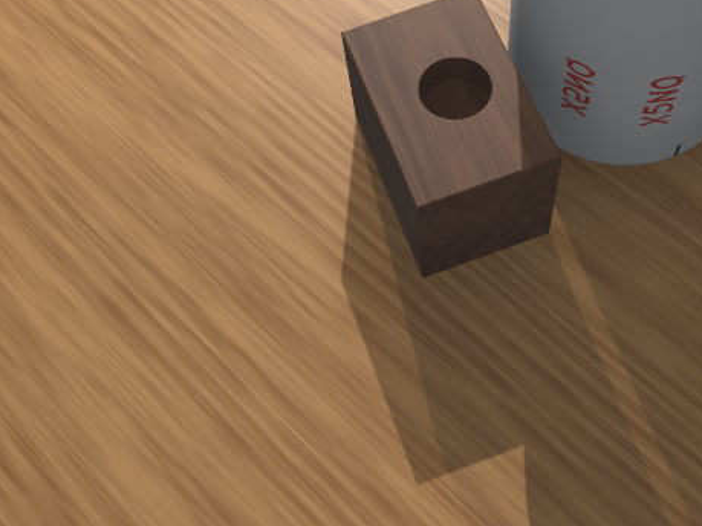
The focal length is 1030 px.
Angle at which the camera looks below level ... 66°
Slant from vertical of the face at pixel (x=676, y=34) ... 0°
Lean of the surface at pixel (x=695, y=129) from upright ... 0°
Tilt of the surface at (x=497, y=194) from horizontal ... 90°
